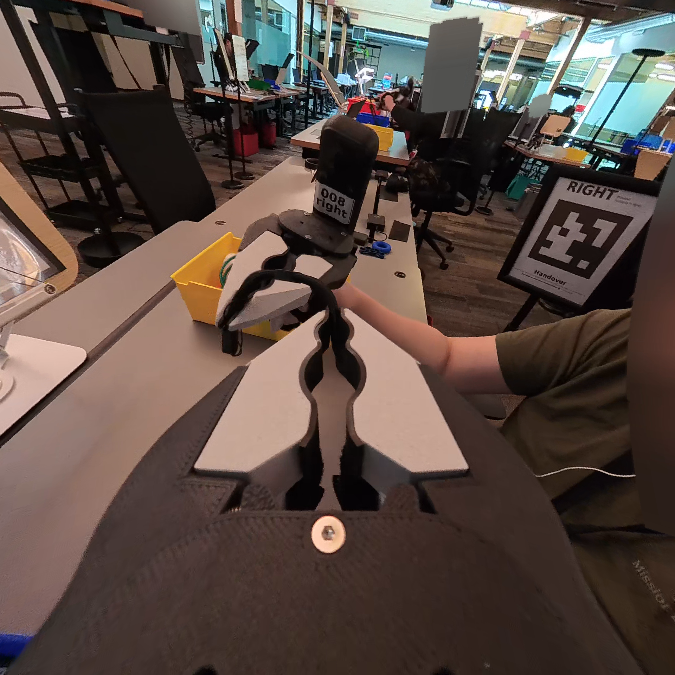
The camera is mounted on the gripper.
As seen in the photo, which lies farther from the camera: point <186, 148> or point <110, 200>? Point <110, 200>.
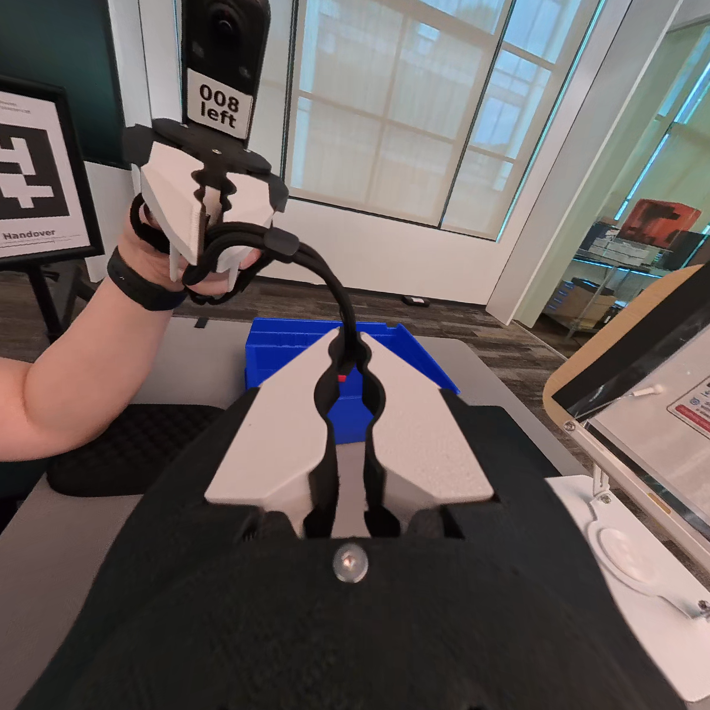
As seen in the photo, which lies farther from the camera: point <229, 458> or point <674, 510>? Point <674, 510>.
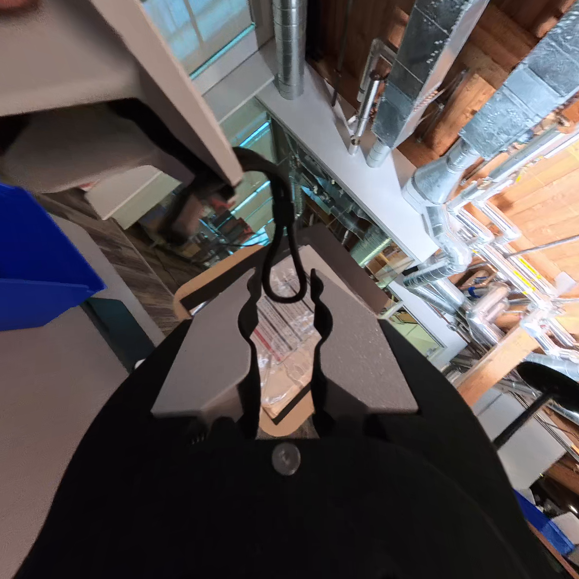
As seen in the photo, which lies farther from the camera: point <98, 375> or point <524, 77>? Point <524, 77>.
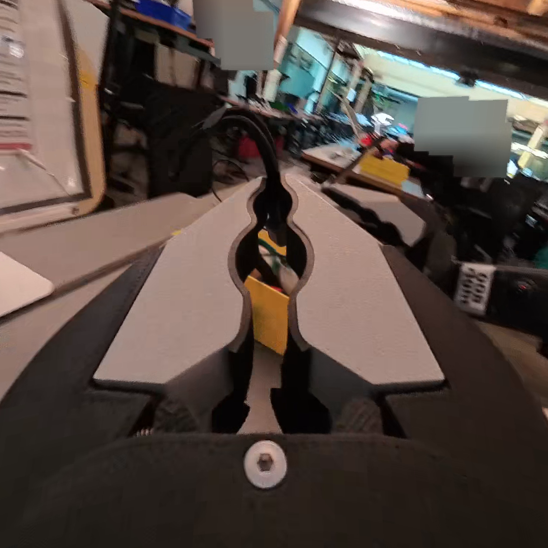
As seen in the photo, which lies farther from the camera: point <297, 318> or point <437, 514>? Point <297, 318>.
